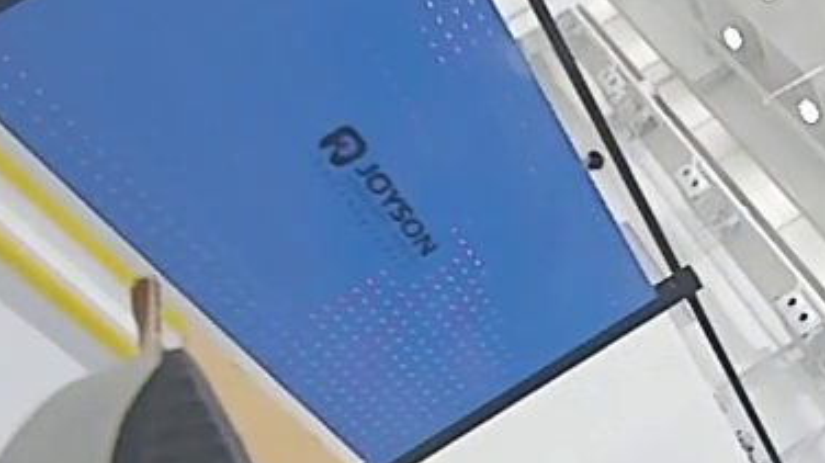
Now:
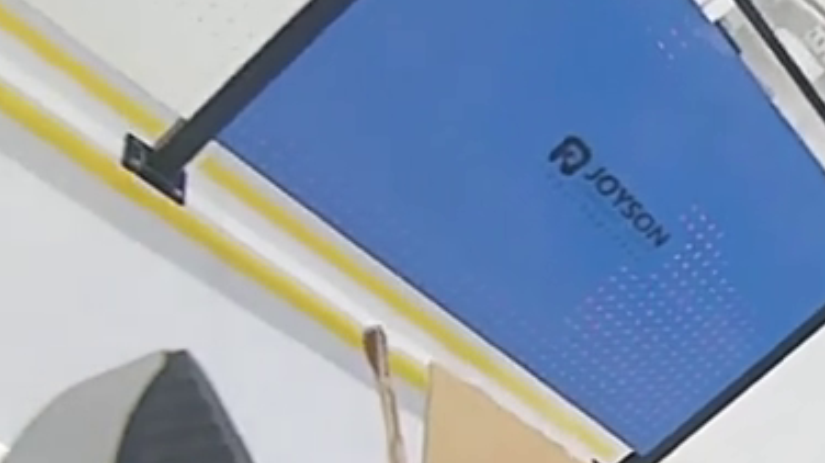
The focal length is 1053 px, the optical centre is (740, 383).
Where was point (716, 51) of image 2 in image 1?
[512, 69]
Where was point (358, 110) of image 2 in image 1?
[116, 57]
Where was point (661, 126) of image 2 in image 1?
[447, 135]
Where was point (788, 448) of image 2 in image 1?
out of view
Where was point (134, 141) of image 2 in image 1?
out of view
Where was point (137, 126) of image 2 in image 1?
out of view
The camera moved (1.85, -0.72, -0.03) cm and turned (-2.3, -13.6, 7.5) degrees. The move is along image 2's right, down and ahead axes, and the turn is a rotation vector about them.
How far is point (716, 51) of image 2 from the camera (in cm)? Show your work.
In image 1: (512, 69)
Lens distortion: small
Corrected for the turn = (512, 69) rotated by (2.3, 13.6, -7.5) degrees = (723, 47)
Shift in x = 723 - 716 = 7 px, too small to triangulate
Estimated depth ≈ 234.0 cm
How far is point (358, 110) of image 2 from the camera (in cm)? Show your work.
In image 1: (116, 57)
Lens distortion: too large to triangulate
Estimated depth ≈ 216.4 cm
